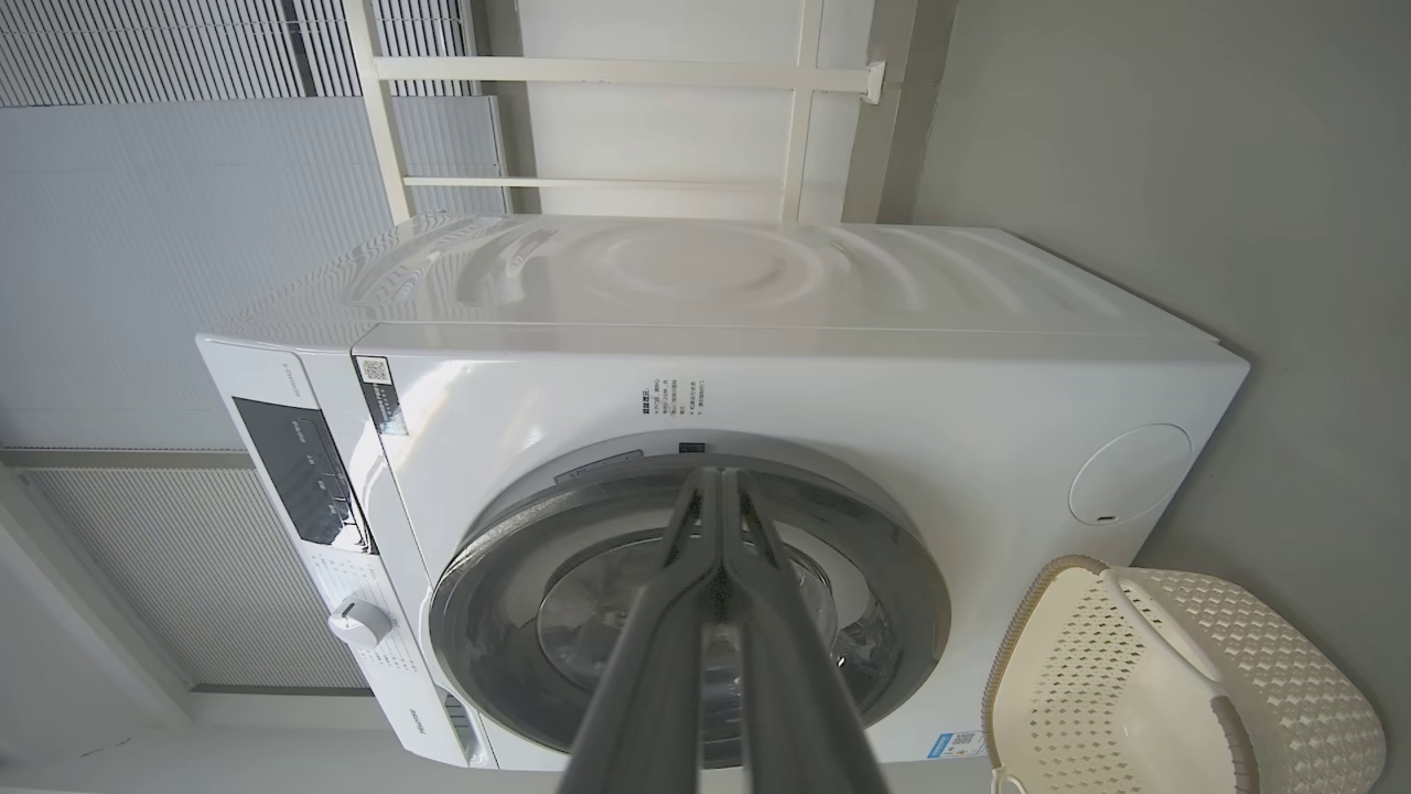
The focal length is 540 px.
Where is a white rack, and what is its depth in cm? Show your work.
Location: (800, 78)
Edges: (367, 113), (810, 113)
Apparent size = 810 − 367 = 443 px
True size ≈ 72.9 cm
Depth = focal length × true size ÷ apparent size = 540 × 72.9 ÷ 443 = 88.9 cm
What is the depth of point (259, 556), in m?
1.358
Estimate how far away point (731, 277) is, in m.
0.483
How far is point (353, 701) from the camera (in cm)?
164.9
